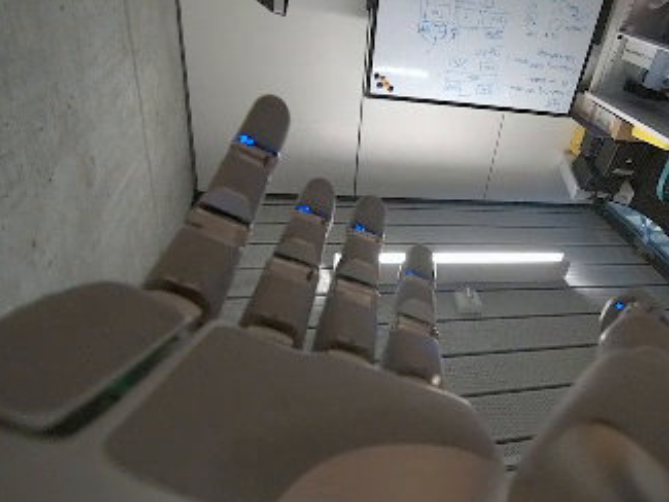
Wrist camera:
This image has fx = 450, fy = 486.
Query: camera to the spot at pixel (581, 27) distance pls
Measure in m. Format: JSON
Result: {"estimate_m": 2.14}
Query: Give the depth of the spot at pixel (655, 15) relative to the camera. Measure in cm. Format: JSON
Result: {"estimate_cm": 215}
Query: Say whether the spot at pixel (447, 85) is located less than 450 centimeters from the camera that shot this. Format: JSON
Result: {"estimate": true}
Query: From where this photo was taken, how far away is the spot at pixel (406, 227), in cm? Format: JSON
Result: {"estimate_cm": 266}
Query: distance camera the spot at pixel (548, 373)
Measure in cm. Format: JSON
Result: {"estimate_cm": 181}
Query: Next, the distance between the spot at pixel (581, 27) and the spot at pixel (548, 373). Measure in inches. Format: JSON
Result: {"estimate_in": 64}
